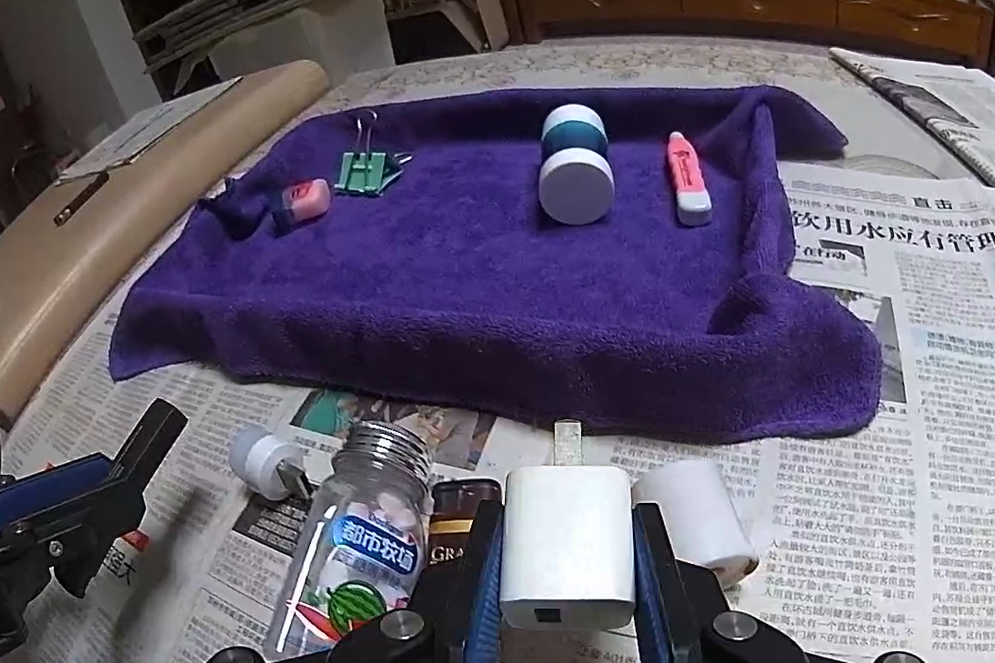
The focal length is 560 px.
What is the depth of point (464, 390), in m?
0.20
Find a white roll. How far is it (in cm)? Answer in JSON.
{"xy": [690, 488], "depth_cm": 14.5}
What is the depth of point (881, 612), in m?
0.14
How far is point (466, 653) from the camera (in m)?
0.07
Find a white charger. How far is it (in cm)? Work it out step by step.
Position in the image: (568, 513)
Edge pixels: (504, 526), (631, 526)
Size in the image = 631 - 504 = 127 px
True size: about 2.4 cm
Depth = focal length * true size / size in the image = 560 * 2.4 / 127 = 10.6 cm
